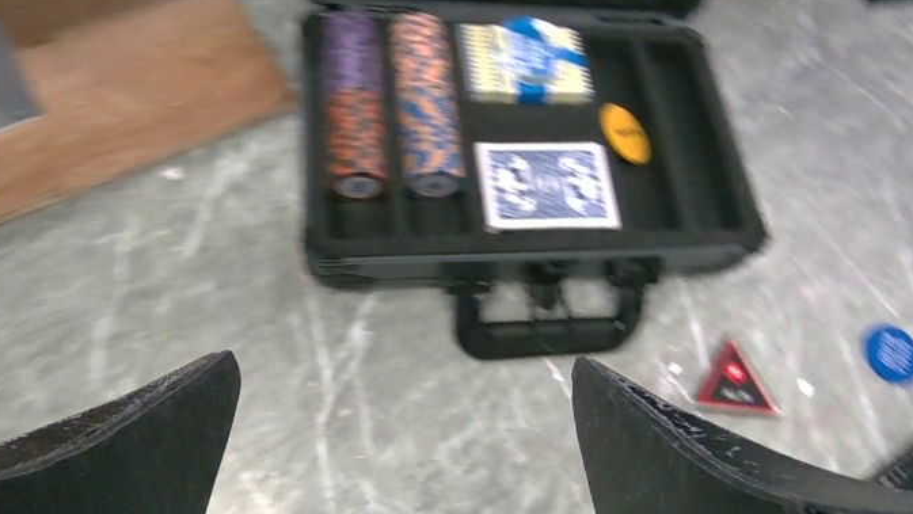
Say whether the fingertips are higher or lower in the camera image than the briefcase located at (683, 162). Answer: In the camera image, the fingertips appear lower than the briefcase located at (683, 162).
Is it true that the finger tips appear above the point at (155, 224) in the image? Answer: No.
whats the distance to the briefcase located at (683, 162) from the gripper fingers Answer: Estimated at 399 millimeters.
